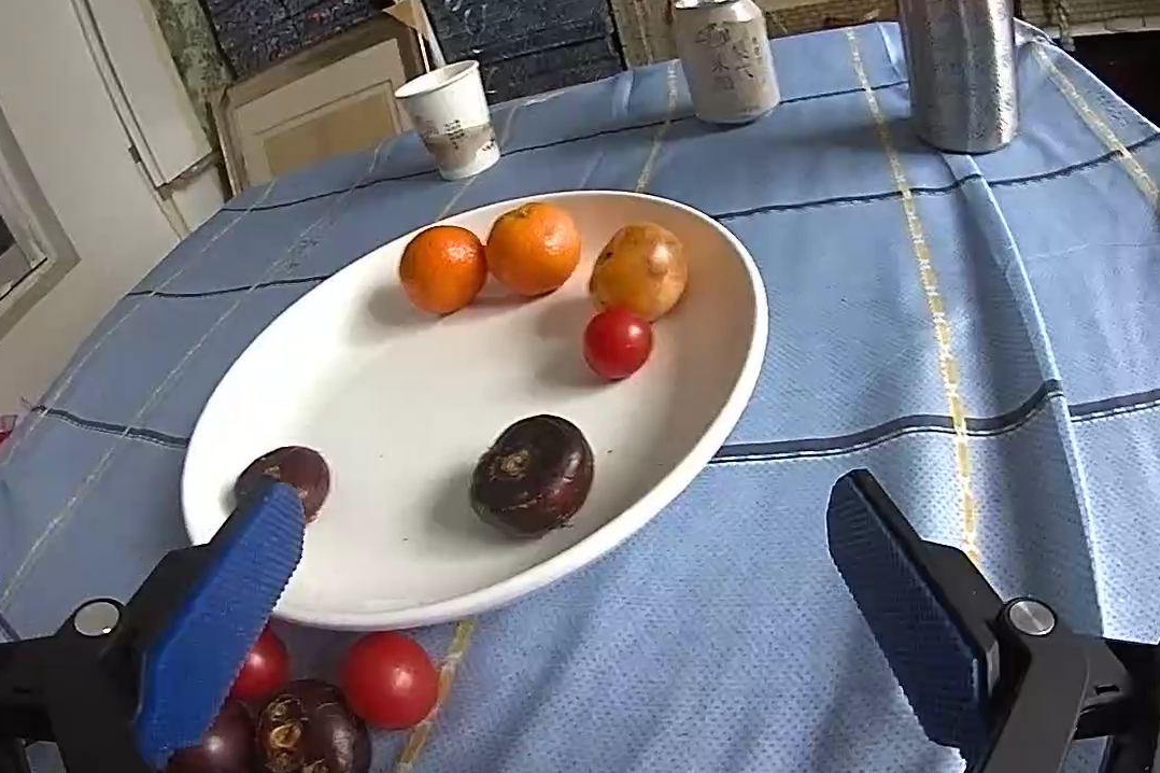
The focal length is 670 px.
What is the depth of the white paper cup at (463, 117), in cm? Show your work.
True span ≈ 6.1 cm
Edges: (418, 136), (488, 108)
Span in pixels = sqrt((488 - 418)^2 + (136 - 108)^2) = 75 px
Distance = focal length * true span / span in pixels = 670 * 6.1 / 75 = 54.5 cm
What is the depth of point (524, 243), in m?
0.311
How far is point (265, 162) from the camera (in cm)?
149.5
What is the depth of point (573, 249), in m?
0.316
